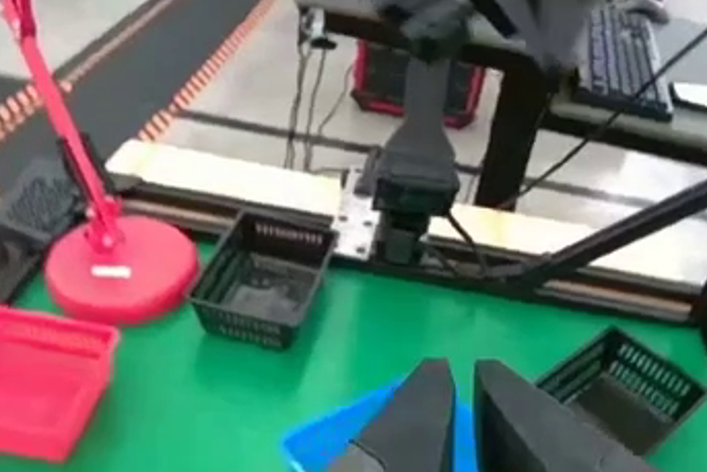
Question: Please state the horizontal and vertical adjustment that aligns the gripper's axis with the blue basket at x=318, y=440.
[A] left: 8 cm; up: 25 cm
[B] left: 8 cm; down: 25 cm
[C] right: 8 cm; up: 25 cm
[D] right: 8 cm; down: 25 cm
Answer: B

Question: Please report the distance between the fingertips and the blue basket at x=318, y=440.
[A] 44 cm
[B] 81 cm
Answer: A

